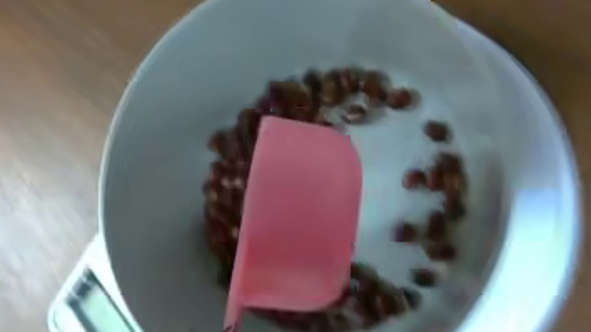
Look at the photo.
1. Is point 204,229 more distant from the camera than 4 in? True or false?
True
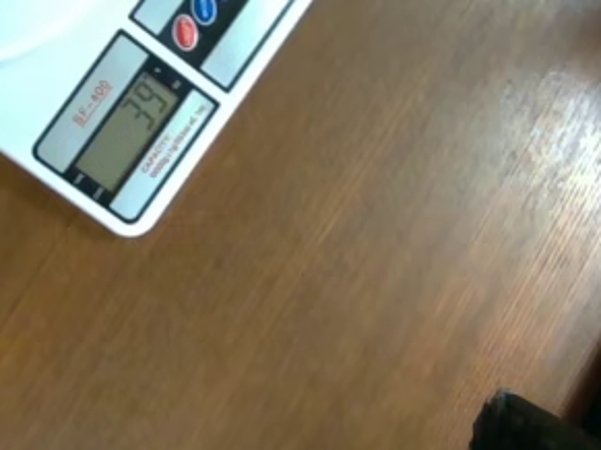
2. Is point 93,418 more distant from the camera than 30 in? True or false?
False
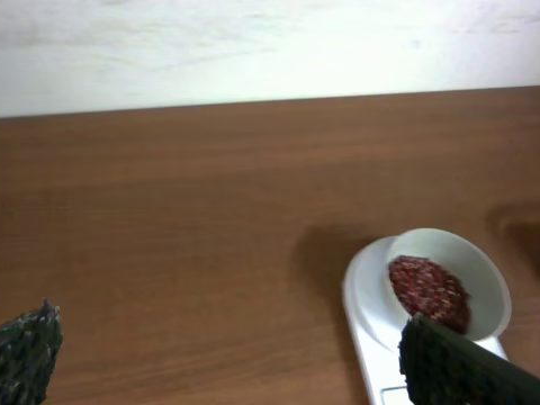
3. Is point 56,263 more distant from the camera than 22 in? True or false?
False
